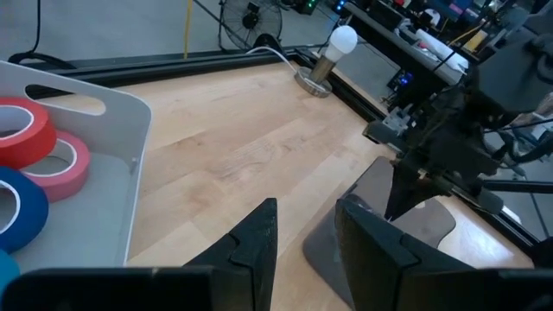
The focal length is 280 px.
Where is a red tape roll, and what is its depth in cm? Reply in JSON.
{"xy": [28, 143], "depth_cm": 21.1}
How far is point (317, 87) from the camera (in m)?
0.65
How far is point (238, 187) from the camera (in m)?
0.35
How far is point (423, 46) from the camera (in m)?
0.99
